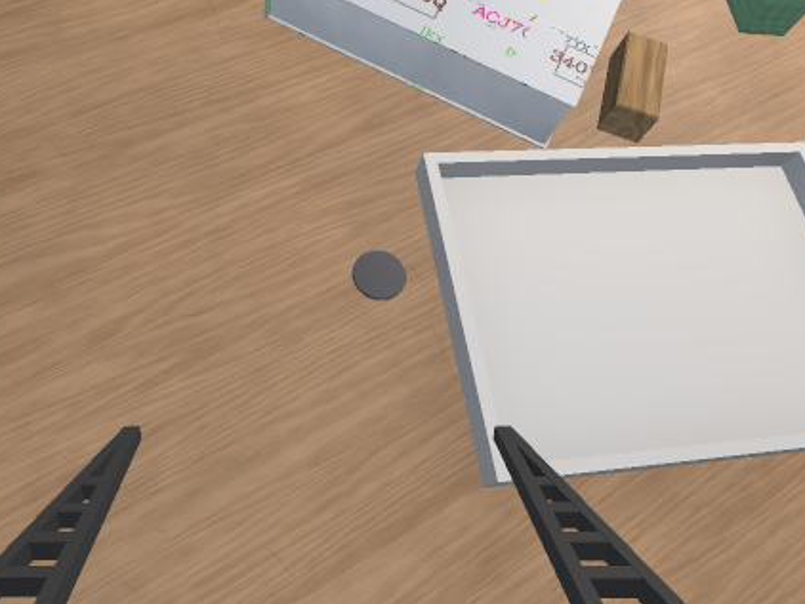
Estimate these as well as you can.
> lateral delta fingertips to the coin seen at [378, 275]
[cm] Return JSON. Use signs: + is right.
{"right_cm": 2.8}
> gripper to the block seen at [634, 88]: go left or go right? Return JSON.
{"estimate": "right"}
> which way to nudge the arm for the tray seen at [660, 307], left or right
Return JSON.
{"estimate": "right"}
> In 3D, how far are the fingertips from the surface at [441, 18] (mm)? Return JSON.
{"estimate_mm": 232}
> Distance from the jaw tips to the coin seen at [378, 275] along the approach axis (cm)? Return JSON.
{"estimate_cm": 11.5}
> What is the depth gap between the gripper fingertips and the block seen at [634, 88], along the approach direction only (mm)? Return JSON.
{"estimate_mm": 190}
